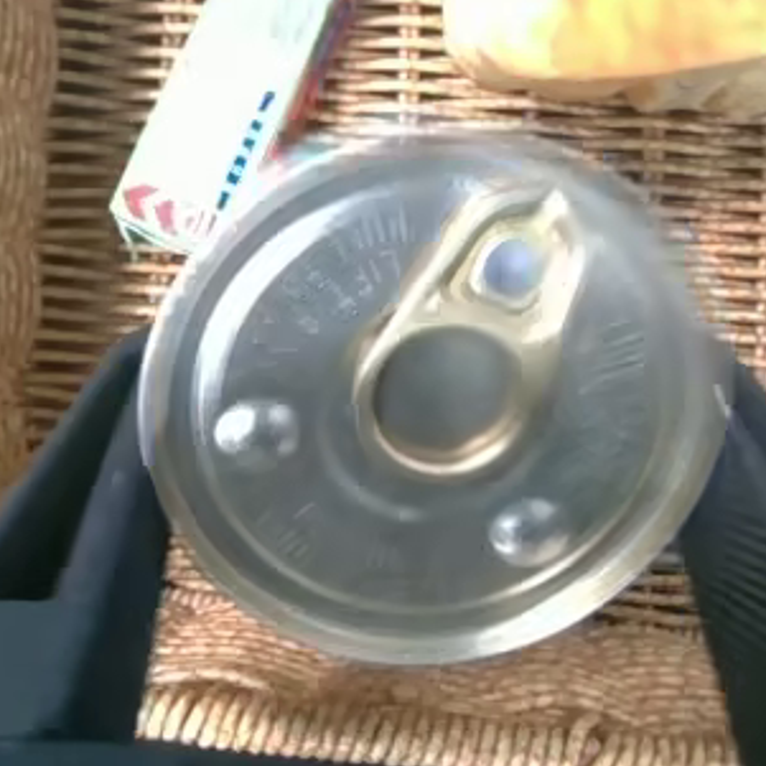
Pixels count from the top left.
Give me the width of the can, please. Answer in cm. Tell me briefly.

6.5 centimeters or so.

